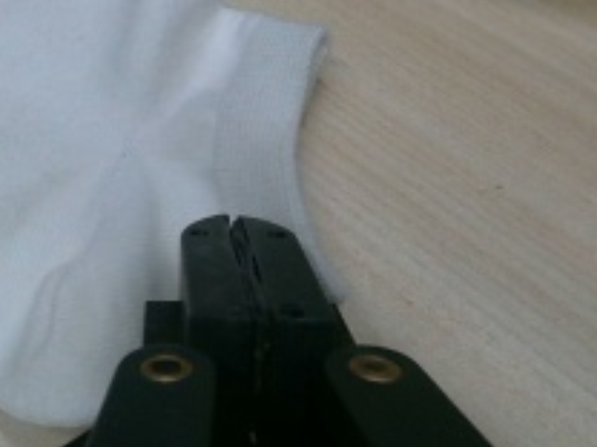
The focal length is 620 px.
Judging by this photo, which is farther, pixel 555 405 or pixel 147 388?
pixel 555 405

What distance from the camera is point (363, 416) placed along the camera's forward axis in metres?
0.065

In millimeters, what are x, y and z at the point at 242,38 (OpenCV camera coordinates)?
(-12, -40, 134)

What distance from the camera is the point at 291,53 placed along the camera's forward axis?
0.132m

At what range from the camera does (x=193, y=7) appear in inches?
5.39

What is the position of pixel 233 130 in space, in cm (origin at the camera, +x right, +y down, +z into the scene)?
(-1.2, -1.6, 11.0)

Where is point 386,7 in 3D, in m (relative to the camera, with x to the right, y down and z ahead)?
(0.019, -0.049, 0.149)

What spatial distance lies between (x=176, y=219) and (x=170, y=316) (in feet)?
0.069

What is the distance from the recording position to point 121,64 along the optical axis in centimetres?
12.9

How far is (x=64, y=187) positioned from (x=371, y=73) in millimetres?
72

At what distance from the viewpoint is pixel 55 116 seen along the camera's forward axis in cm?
11.8

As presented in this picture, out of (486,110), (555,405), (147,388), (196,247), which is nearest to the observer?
(147,388)

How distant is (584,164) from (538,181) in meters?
0.010

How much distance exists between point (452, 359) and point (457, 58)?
6.7cm

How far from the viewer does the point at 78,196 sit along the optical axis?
0.101 metres

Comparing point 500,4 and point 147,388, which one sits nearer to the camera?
point 147,388

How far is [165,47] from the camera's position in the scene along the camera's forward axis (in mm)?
125

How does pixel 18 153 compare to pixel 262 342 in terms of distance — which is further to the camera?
pixel 18 153

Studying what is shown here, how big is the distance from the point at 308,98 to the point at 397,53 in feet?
0.080

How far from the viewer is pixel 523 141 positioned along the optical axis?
0.137 m

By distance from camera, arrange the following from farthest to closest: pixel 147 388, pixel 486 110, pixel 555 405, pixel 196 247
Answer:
pixel 486 110
pixel 555 405
pixel 196 247
pixel 147 388

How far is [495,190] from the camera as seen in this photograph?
0.433 ft
